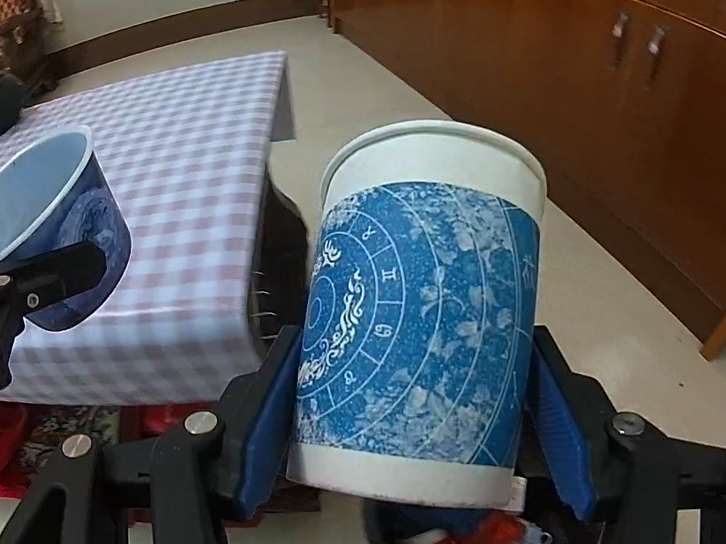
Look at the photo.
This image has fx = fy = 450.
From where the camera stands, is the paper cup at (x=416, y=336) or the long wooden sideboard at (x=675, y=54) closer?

paper cup

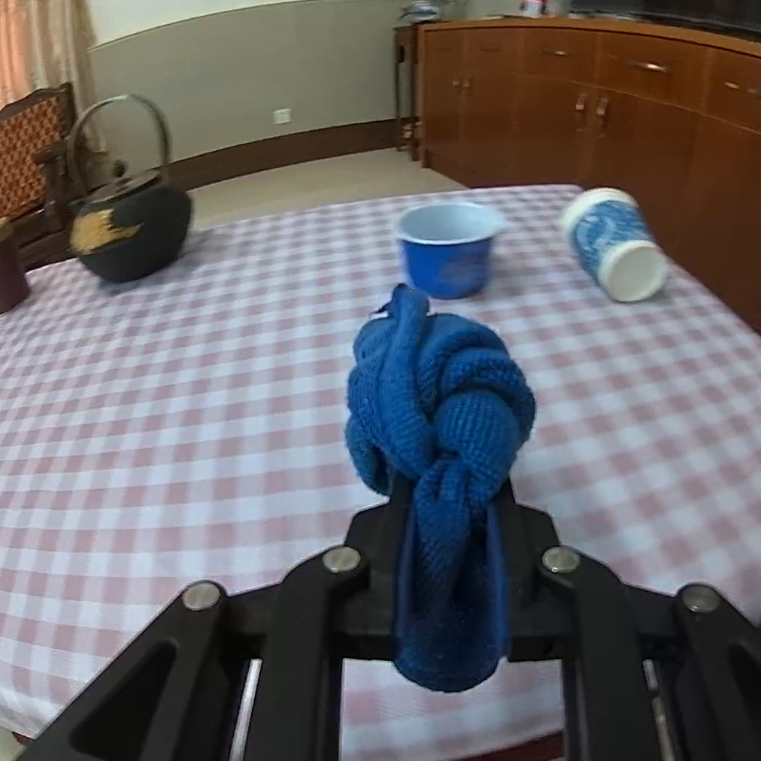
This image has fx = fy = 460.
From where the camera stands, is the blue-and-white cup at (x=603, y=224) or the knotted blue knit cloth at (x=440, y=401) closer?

knotted blue knit cloth

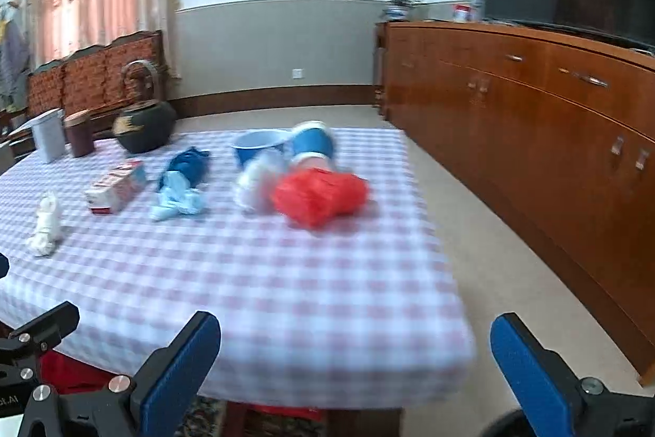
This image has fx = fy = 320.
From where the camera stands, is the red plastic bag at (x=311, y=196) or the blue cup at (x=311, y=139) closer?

red plastic bag

